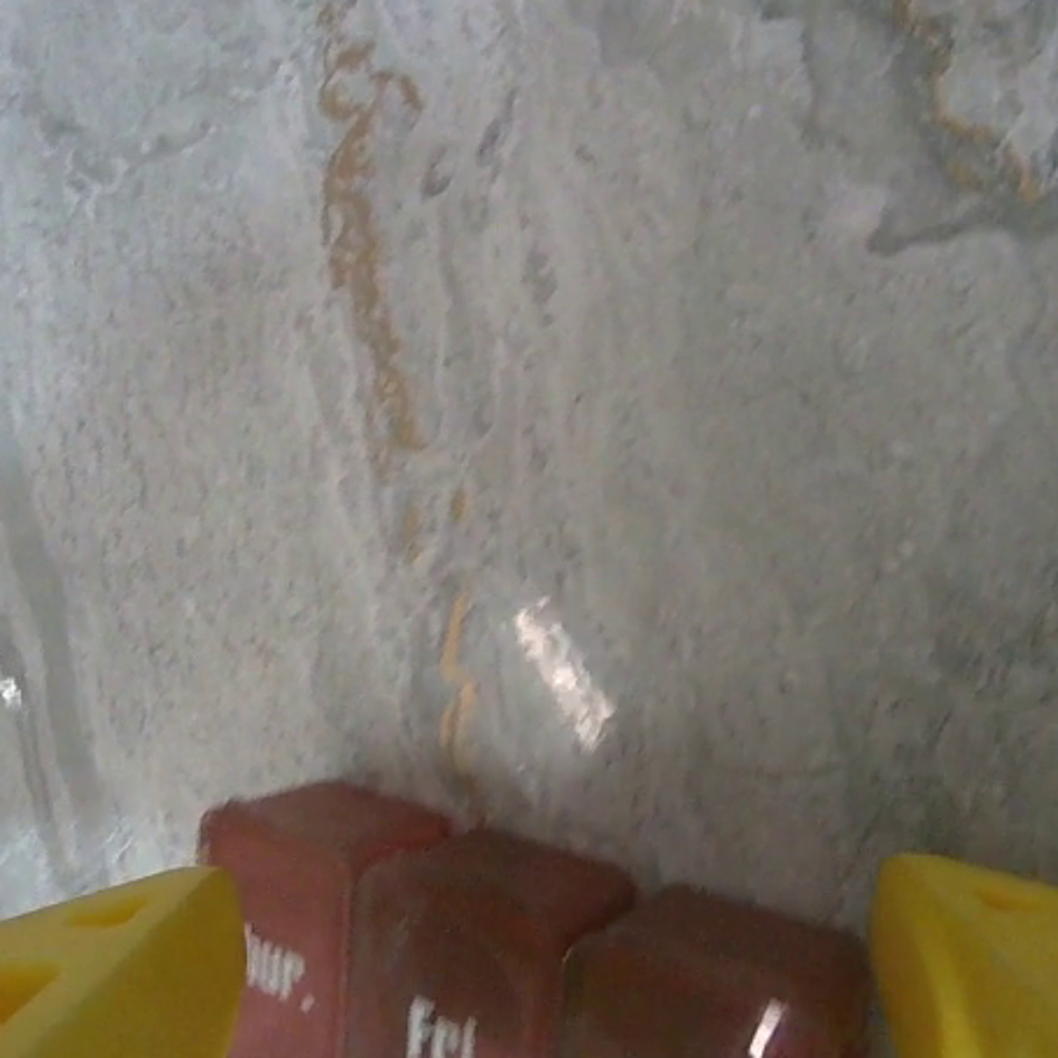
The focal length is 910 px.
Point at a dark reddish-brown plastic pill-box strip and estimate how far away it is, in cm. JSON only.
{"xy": [711, 1007], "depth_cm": 8.9}
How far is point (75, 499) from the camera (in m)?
0.17
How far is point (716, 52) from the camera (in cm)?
10.8
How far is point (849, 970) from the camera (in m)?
0.10
